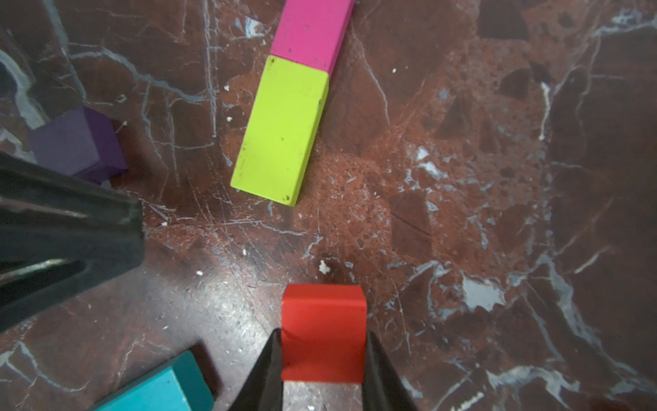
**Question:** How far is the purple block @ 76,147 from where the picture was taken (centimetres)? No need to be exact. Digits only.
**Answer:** 11

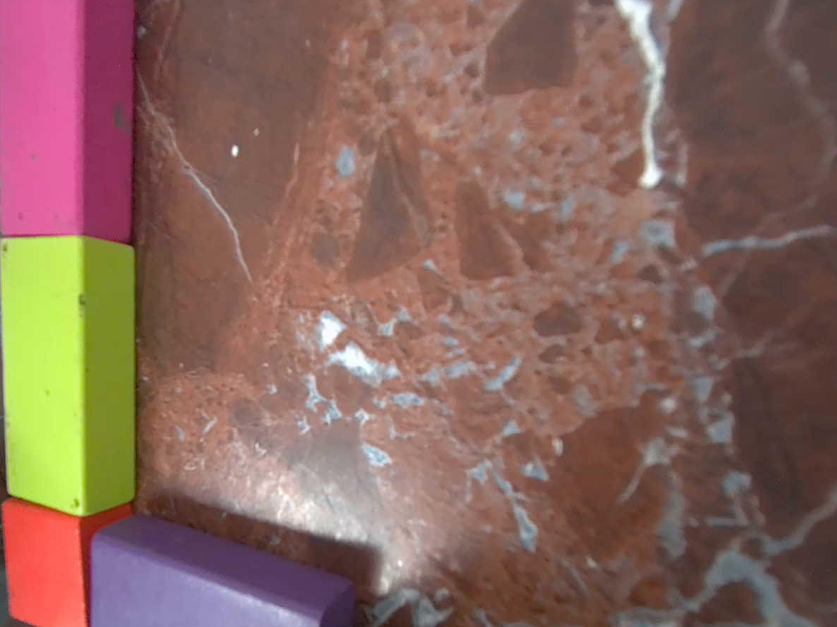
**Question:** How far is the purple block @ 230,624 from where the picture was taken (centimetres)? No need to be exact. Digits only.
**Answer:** 9

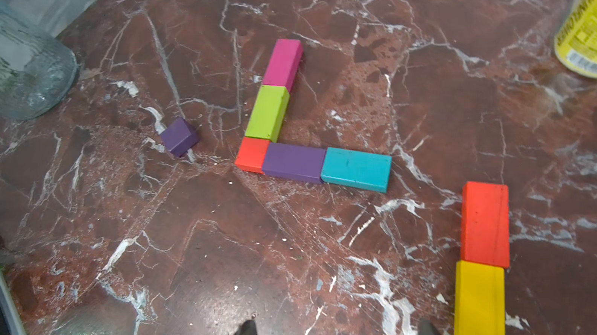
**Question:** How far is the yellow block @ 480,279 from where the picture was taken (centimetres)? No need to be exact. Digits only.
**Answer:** 18

